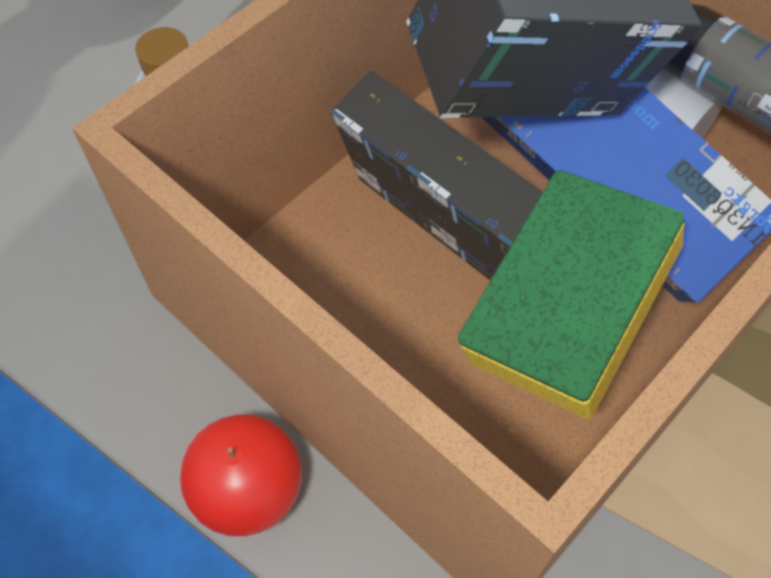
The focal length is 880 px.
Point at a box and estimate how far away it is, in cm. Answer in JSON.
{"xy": [545, 53], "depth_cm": 42.7}
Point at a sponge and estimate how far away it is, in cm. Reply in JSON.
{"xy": [573, 291], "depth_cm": 43.4}
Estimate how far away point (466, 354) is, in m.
0.45
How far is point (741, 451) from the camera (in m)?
0.53
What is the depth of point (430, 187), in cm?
51.2
